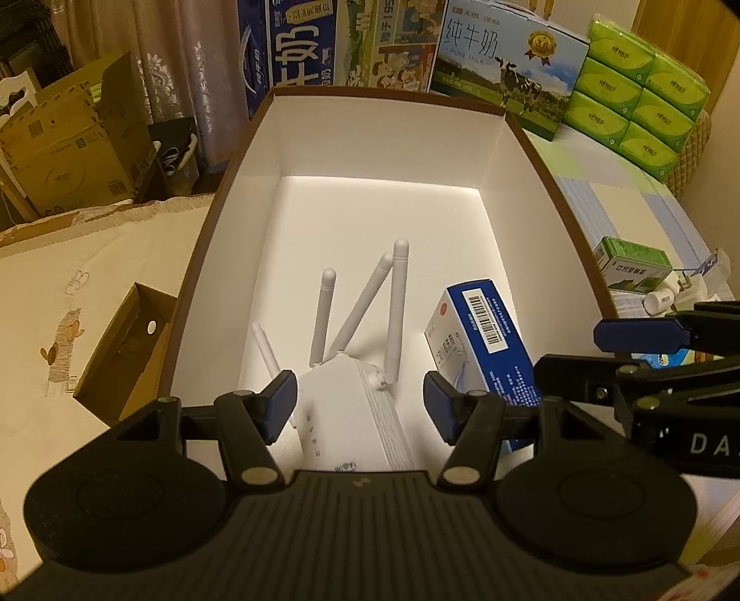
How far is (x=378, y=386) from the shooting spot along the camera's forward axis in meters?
0.203

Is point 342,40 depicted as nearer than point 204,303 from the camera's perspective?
No

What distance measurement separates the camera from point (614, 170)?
1.574 feet

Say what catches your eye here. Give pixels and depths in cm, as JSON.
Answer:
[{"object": "white router", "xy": [352, 412], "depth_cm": 19.3}, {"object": "small brown cardboard box", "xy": [125, 352], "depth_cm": 45.0}, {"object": "blue carton", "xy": [486, 342], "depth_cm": 20.9}]

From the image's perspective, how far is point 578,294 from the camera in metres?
0.203

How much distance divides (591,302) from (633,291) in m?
0.233

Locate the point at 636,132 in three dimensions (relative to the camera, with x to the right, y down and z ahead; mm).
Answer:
(537, -313, 457)

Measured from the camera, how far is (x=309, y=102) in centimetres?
30.2

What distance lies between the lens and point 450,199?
0.378 metres

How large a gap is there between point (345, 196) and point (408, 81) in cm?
24.6

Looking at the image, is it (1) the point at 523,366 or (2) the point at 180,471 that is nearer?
(2) the point at 180,471

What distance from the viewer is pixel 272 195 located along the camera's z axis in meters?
0.346

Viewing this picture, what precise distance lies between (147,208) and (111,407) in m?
0.525

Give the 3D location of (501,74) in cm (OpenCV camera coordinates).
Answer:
(23.3, -36.6, 45.7)

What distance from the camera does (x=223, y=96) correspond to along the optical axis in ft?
4.077

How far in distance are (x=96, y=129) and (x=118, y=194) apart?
0.737 ft

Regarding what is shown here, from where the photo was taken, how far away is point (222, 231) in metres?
0.208

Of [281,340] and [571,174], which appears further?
[571,174]
